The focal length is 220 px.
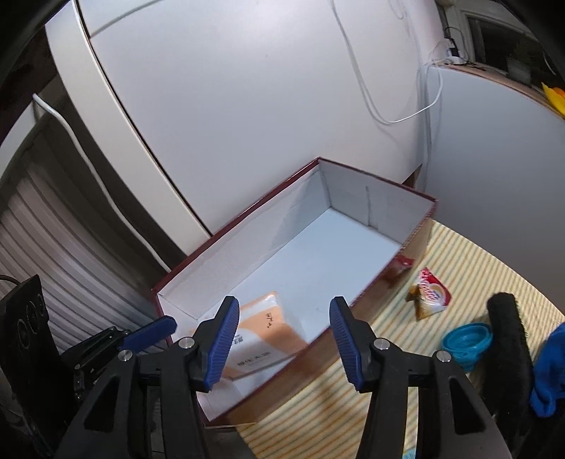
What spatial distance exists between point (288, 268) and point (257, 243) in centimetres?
6.0

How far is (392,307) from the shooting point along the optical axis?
0.772 ft

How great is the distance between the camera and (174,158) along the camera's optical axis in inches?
7.86

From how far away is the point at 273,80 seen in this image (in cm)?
21.0

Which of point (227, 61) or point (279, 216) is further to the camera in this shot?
point (279, 216)

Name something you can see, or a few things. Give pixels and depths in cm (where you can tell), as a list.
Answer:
- pack (268, 335): 17.5 cm
- box (353, 190): 29.5 cm
- snack packet (429, 293): 21.6 cm
- blue collapsible bowl (465, 340)
- striped mat (458, 254): 23.8 cm
- blue cloth (550, 366)

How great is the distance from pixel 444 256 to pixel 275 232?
254 millimetres

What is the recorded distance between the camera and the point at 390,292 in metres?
0.21

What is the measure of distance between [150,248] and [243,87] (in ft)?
0.75

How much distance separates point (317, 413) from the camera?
18.3cm

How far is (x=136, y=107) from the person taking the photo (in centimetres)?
14.5

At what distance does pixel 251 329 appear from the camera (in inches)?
7.12

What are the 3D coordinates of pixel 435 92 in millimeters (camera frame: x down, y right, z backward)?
(-399, 396, -357)

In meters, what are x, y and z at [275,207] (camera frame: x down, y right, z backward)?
(-0.054, -0.011, -0.306)

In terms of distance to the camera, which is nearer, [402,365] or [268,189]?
[402,365]

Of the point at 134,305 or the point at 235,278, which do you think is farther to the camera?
the point at 134,305

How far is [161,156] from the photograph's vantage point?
189 millimetres

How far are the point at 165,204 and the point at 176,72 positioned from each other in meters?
0.15
